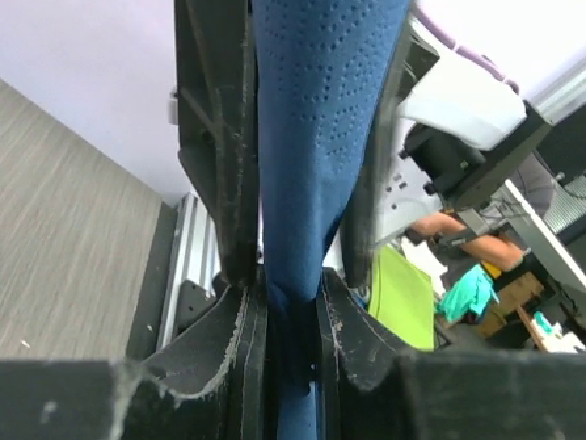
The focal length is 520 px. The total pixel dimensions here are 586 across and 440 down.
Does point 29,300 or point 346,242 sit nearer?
point 346,242

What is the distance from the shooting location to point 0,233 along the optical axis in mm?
518

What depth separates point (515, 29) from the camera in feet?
2.40

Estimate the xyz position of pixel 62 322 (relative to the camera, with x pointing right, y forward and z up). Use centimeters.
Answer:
(-22.5, 50.6, -10.0)

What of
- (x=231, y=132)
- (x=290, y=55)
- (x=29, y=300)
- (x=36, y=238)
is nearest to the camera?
(x=290, y=55)

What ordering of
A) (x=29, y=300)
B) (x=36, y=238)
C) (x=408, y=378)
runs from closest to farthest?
(x=408, y=378)
(x=29, y=300)
(x=36, y=238)

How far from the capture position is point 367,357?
0.260ft

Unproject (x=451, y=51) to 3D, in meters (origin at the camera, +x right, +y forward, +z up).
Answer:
(0.114, 0.364, 0.120)

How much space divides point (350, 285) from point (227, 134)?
0.05 metres

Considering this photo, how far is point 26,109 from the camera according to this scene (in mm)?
678

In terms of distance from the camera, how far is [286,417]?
134 mm

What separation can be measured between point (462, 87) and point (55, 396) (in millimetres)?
390

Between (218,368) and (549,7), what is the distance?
2.662 ft

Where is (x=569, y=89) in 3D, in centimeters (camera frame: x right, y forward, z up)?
(43.0, 78.4, 20.2)

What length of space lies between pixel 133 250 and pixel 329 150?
602mm

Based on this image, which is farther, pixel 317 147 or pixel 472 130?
pixel 472 130

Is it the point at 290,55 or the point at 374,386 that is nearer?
the point at 374,386

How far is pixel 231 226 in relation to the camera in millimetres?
119

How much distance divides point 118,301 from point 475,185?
1.318ft

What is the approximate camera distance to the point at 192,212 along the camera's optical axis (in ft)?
2.69

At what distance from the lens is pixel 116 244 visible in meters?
0.64

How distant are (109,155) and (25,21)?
20.8cm

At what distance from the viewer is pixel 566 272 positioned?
40.80 inches
